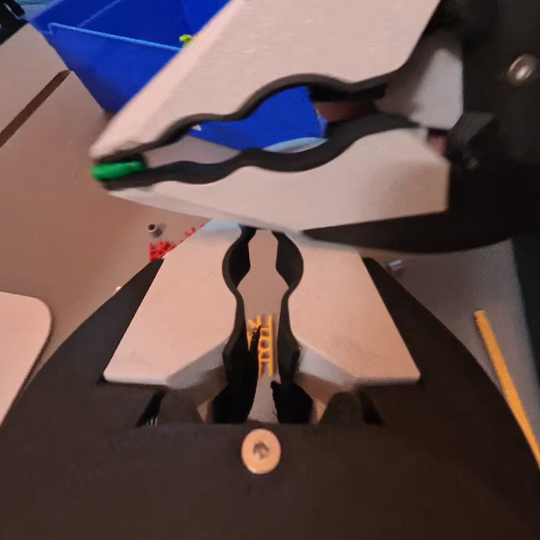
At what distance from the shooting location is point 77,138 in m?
0.334

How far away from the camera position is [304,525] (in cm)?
4.7

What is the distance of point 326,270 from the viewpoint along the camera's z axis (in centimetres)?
9.1

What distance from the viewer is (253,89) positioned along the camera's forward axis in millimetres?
73

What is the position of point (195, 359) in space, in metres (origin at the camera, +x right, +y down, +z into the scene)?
(-0.016, 0.018, 0.069)

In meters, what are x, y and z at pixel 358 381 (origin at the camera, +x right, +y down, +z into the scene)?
(0.017, 0.021, 0.067)

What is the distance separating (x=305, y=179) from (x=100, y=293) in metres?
0.218

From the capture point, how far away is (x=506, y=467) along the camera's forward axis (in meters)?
0.056

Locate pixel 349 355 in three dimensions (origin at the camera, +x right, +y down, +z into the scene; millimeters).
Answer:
(17, 17, 71)

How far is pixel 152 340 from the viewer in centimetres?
7.3

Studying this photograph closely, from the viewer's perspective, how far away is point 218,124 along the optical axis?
274 mm

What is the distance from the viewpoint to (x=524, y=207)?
84mm

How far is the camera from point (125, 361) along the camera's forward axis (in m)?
0.069
